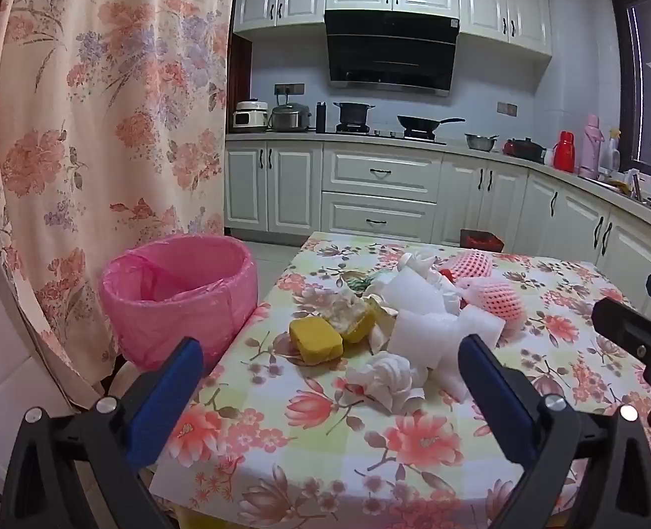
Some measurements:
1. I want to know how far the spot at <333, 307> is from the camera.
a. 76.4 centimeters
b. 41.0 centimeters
b. 41.0 centimeters
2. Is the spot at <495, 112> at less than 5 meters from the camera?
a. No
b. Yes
b. Yes
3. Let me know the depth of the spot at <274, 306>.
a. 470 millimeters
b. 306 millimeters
a. 470 millimeters
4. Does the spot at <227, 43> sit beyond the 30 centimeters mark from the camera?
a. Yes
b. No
a. Yes
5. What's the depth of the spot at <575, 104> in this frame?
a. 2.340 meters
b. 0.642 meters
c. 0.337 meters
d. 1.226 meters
d. 1.226 meters
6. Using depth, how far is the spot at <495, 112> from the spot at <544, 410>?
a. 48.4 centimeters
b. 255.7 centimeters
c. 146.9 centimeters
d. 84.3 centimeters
b. 255.7 centimeters
